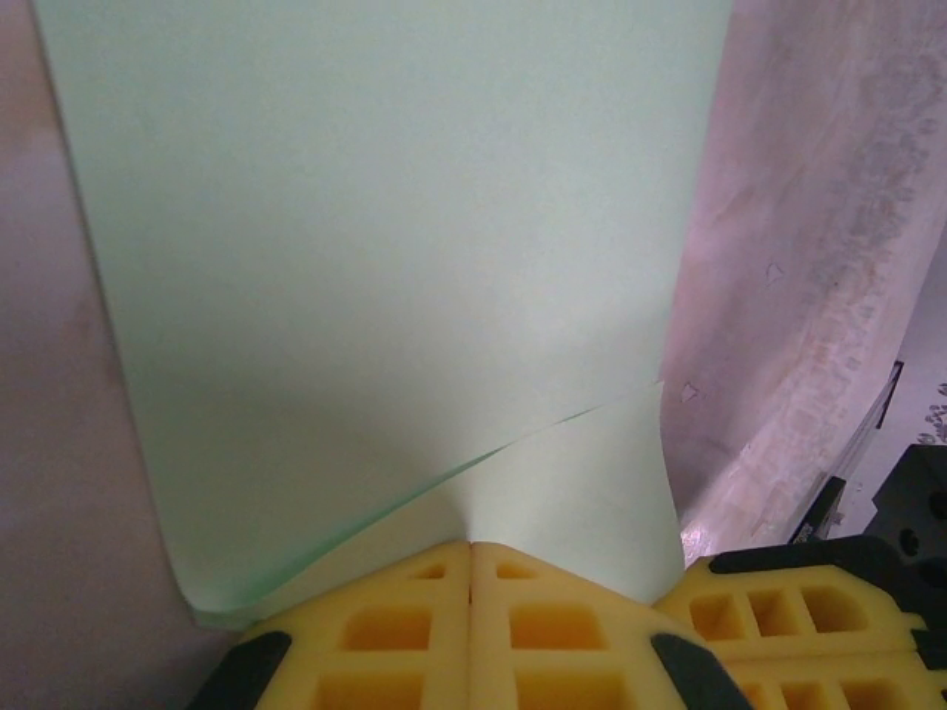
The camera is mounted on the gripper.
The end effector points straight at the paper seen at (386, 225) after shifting 9 millimeters to the left and 57 millimeters up.
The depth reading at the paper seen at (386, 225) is 64 millimeters.
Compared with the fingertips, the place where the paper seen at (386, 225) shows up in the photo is higher.
